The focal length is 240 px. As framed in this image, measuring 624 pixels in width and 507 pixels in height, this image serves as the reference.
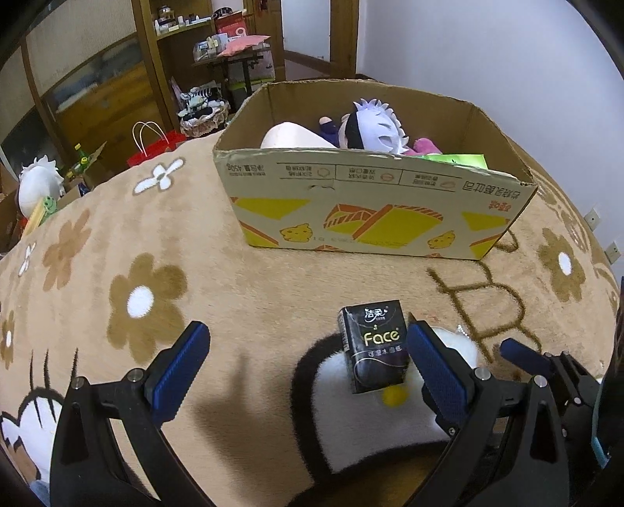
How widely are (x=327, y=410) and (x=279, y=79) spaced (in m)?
2.032

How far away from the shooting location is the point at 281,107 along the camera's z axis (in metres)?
0.232

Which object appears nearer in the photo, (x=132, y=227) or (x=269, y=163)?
(x=269, y=163)

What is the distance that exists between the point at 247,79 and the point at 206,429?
4.420 feet

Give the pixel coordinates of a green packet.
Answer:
(456, 160)

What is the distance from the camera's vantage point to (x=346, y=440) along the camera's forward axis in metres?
0.134

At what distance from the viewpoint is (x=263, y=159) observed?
134 mm

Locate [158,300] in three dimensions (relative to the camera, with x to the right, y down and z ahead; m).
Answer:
(-0.144, 0.043, 0.195)

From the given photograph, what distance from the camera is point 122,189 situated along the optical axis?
301 millimetres

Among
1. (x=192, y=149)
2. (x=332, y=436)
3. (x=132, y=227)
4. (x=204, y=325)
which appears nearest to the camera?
(x=204, y=325)

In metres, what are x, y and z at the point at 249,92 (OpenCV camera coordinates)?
(-0.313, -0.858, 1.034)

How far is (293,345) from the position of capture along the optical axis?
175mm

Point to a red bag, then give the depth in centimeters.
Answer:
(154, 150), 65.4 centimeters

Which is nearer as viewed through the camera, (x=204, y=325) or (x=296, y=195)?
(x=204, y=325)

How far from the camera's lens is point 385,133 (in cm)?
20.1

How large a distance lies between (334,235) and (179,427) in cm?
20.7

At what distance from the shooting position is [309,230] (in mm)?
195

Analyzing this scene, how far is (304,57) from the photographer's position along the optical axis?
167.7 cm

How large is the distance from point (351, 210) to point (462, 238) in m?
0.106
